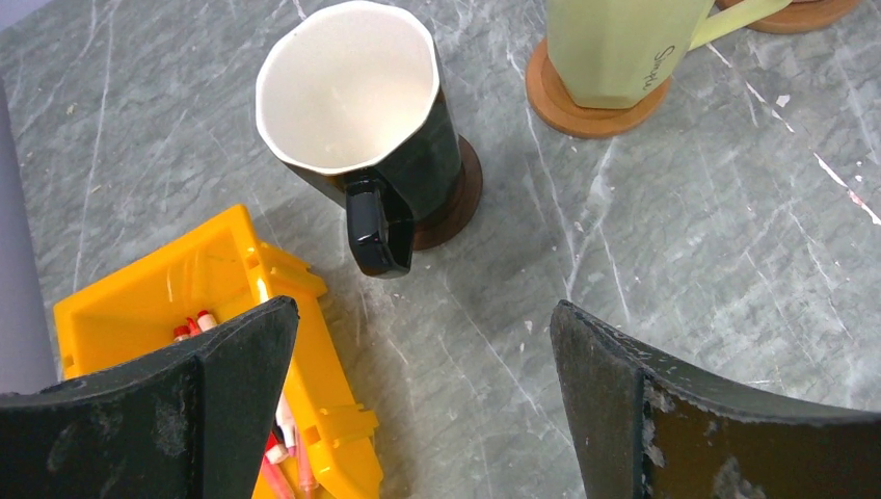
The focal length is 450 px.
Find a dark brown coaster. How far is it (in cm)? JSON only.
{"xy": [448, 220], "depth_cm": 28.1}
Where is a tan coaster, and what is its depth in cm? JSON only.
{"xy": [794, 21], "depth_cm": 27.4}
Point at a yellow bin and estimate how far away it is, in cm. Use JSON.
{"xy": [218, 270], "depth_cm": 26.3}
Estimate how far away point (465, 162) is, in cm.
29.4
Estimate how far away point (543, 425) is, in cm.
24.7
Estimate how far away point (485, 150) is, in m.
0.30
